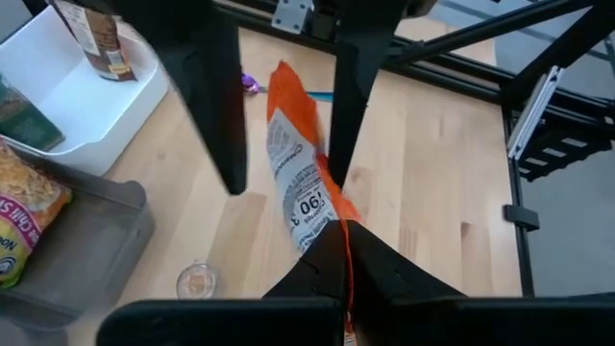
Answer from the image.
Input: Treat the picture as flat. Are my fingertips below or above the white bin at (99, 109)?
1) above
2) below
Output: 2
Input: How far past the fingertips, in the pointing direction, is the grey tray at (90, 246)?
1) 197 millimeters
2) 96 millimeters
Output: 1
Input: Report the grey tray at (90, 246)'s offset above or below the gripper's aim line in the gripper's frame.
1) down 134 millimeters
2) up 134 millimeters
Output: 1
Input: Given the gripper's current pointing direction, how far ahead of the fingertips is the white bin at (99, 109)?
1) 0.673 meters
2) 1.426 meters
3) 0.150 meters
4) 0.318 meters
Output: 4
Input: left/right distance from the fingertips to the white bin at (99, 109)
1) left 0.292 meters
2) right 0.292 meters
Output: 1
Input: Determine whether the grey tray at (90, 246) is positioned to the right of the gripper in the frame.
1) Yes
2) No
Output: 2
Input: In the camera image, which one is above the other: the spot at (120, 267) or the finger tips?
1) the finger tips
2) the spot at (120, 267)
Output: 1
